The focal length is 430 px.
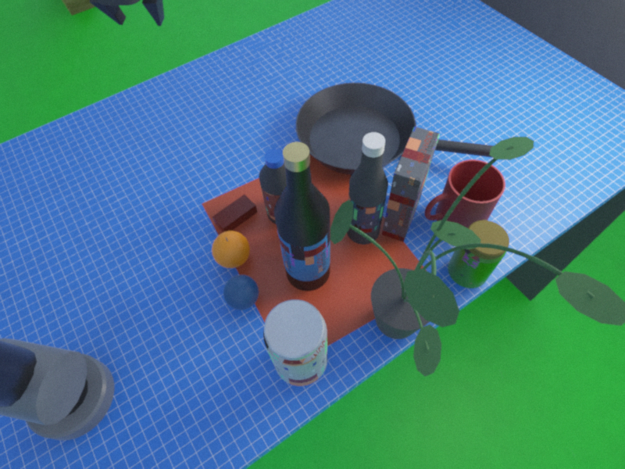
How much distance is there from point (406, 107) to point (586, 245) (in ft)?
2.515

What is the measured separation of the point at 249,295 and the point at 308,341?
0.580 feet

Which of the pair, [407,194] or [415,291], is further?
[407,194]

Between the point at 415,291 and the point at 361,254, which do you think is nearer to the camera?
the point at 415,291

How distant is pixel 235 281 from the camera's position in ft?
2.210

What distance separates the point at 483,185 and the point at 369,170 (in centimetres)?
26.2

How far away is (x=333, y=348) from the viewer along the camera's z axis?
2.201 feet

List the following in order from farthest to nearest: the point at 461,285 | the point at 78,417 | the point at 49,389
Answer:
1. the point at 461,285
2. the point at 78,417
3. the point at 49,389

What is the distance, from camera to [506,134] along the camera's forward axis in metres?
0.888

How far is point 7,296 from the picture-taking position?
73.8 cm

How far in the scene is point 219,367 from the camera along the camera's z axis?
66.2cm

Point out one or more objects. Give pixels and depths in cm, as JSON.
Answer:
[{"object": "ball", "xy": [241, 292], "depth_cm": 66.6}, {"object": "jar", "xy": [479, 260], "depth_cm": 63.3}, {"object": "block", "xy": [235, 214], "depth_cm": 77.9}]

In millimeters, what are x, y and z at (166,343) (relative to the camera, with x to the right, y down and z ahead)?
(-234, 174, 685)

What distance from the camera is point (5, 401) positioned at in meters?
0.485

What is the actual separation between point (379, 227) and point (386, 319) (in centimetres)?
19.1

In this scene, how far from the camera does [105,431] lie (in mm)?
621

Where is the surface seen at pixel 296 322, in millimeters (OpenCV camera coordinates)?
(-20, 110, 539)

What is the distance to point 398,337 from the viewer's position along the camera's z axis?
2.149 ft
